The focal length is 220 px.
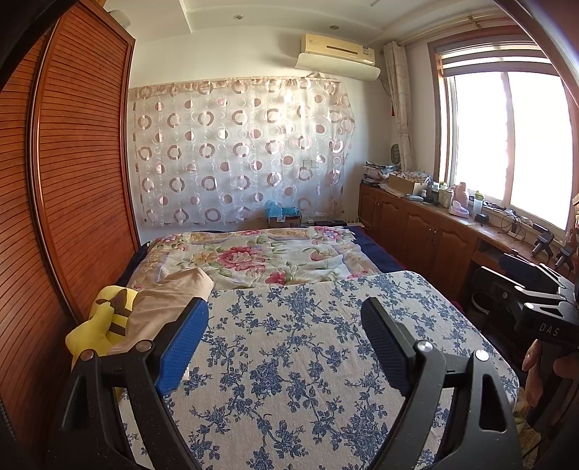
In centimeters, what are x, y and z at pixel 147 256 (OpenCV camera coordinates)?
(-78.7, 7.8, 112.1)

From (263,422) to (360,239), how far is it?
1.380m

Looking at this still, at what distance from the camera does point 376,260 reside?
1.183m

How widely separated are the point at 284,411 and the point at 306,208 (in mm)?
2144

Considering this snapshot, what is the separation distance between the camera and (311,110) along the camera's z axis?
191.8 cm

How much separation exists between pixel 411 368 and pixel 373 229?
229.3 centimetres

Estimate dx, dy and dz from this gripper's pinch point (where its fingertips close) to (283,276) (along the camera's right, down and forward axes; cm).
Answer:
(-0.4, 12.1, 89.5)

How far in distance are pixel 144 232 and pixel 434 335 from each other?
8.109 ft

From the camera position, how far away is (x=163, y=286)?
42.6 cm

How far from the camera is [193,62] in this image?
151.3 cm

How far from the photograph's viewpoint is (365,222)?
2304 mm

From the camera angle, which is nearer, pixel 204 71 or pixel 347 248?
pixel 347 248

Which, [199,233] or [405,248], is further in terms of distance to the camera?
[405,248]

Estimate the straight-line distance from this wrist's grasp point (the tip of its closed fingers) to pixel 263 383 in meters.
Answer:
0.229

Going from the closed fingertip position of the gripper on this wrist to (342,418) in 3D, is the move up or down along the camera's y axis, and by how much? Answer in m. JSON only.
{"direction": "down", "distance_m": 0.197}

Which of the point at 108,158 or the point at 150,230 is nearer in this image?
the point at 108,158

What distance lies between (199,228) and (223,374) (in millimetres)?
2037

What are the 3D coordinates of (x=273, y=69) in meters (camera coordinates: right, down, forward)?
(-0.101, -1.695, 1.698)

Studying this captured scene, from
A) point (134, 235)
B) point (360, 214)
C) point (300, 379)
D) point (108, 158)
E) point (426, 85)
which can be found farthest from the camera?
point (360, 214)

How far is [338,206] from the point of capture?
2.350 meters

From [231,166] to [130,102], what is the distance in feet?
4.371

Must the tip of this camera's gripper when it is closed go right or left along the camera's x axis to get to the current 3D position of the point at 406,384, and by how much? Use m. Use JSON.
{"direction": "right", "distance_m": 0.044}

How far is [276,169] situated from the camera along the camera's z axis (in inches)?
82.51

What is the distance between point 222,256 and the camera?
4.051ft

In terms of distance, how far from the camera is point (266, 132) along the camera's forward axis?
1938 mm

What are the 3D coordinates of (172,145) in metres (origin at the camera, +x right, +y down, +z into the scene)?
(-1.067, -0.925, 1.797)

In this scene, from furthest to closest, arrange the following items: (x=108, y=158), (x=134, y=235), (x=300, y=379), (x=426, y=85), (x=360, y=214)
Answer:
(x=360, y=214) > (x=426, y=85) > (x=134, y=235) > (x=108, y=158) > (x=300, y=379)
